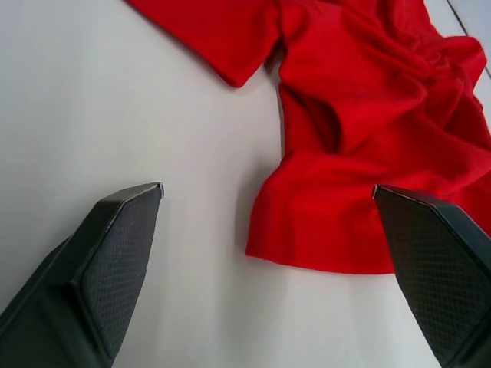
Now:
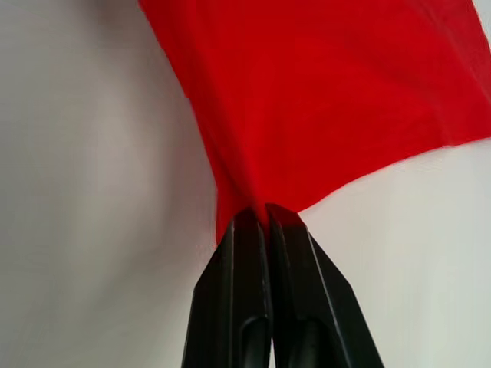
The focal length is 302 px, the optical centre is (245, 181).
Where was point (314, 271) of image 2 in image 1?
on the gripper
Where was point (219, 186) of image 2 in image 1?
moved
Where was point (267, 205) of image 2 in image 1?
on the gripper
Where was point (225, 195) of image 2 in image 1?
moved
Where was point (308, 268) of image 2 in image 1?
on the gripper
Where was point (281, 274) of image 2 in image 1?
on the gripper
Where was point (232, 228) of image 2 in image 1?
on the gripper
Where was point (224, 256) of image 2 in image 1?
on the gripper
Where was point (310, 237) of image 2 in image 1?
on the gripper
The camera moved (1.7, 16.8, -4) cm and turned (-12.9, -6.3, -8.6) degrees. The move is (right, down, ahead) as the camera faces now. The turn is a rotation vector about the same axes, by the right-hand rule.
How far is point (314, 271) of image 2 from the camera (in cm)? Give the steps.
Match in image 1: it moves with the camera, so can't triangulate
Depth ≈ 6.4 cm
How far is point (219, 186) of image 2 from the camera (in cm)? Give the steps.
Match in image 1: it moved, so can't triangulate
Depth ≈ 10.3 cm
